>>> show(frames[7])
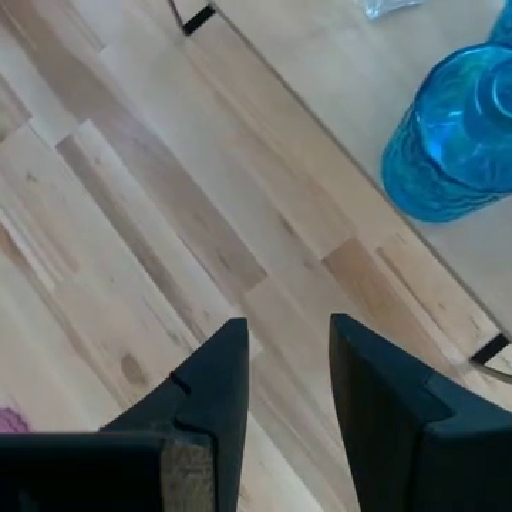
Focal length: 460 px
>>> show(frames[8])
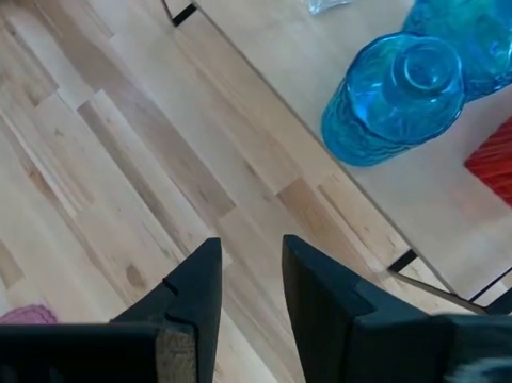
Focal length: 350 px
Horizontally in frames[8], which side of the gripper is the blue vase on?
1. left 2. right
2
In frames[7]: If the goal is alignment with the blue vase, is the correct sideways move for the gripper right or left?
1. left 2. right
2
